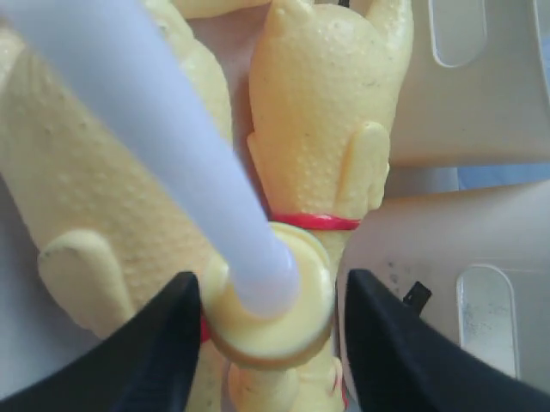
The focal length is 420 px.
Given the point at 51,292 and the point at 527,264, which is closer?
the point at 51,292

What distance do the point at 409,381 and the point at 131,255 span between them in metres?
0.097

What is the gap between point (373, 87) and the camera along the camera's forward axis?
0.714 feet

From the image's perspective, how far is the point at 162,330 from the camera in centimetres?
8.3

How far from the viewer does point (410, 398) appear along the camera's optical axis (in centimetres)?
6.1

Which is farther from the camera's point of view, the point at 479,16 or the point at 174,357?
the point at 479,16

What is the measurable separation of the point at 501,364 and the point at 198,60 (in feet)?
0.716

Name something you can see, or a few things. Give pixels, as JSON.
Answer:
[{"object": "white tube", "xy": [173, 129]}]

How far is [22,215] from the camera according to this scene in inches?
5.63

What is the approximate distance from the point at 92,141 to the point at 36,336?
9.3 centimetres

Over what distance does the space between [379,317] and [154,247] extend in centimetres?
8.1

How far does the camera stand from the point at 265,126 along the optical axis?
0.769 ft

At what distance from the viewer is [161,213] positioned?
138mm

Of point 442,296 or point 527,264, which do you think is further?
point 442,296

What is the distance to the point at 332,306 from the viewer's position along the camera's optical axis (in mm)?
106

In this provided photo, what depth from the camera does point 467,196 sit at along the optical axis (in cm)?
26.2

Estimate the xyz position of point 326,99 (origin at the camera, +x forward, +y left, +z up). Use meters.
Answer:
(0.212, -0.026, 0.044)

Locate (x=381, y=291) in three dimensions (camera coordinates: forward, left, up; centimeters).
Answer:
(9.8, -2.5, -2.4)
